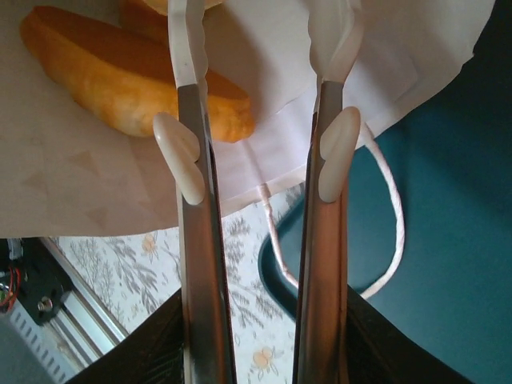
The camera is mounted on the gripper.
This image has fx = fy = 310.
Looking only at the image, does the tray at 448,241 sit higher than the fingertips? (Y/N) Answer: Y.
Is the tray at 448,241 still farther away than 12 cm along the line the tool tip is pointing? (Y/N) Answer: N.
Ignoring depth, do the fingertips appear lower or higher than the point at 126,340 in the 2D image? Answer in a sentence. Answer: The fingertips are higher in the 2D image.
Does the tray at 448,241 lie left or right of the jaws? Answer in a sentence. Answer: With the gripper as reference, the tray at 448,241 sits to the right.
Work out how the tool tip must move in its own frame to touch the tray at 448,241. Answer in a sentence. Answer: In the gripper frame, the offset from the fingertips to the tray at 448,241 is 11.4 cm right, 3.8 cm down and 8.4 cm forward.
